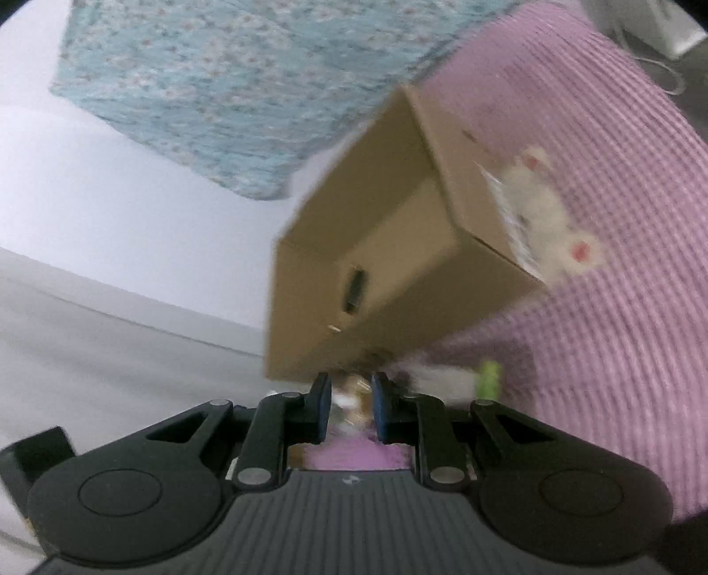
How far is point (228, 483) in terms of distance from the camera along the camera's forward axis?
5.3 centimetres

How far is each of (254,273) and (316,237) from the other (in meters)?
0.635

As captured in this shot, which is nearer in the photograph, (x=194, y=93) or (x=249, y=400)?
(x=194, y=93)

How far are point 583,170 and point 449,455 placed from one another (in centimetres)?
27.5

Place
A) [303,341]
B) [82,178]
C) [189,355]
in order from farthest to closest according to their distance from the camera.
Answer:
1. [189,355]
2. [82,178]
3. [303,341]

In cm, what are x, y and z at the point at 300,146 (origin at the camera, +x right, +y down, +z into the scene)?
(-16.5, -50.9, 99.7)

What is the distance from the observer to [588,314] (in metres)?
0.195

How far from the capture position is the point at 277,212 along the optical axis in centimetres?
116.9

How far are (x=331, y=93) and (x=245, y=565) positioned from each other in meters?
1.016

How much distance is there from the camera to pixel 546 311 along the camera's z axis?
22.7cm

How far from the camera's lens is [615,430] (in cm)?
15.4

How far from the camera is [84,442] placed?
0.763 meters

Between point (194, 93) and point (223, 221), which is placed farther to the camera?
point (223, 221)

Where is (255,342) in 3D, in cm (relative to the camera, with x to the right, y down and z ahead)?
(-30.8, 13.6, 103.9)

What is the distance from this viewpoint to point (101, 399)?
845 mm

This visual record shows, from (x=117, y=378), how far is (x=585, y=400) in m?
1.216

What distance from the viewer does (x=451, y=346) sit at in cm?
29.5

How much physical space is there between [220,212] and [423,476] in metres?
1.124

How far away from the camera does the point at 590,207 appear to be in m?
0.207

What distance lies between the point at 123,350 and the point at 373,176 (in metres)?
1.049

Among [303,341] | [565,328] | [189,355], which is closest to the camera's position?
[565,328]

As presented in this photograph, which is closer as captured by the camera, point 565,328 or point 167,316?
point 565,328

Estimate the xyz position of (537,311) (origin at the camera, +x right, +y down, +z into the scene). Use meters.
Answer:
(0.149, 0.009, 0.234)
